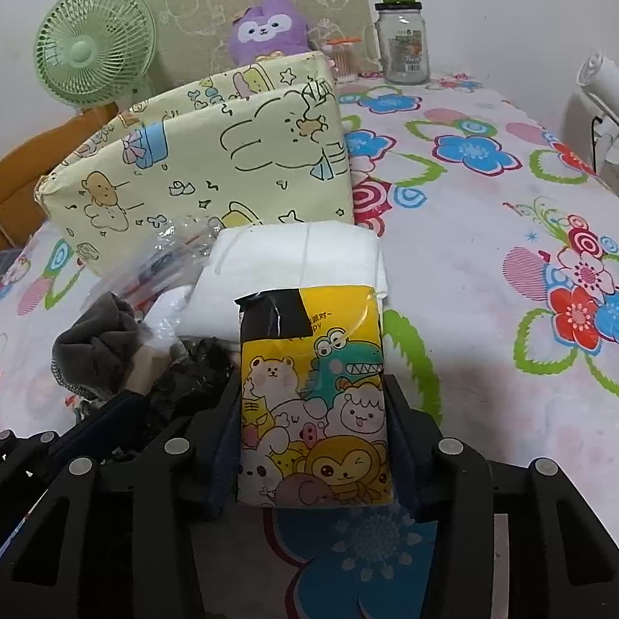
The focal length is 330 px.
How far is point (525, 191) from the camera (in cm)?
20.3
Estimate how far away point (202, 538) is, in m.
0.104
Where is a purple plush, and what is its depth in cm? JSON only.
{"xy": [272, 26], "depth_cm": 39.6}
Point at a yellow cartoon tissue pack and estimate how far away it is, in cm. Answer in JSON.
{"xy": [314, 424], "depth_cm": 9.5}
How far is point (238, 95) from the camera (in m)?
0.246
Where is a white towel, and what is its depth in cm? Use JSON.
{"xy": [272, 257], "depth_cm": 15.3}
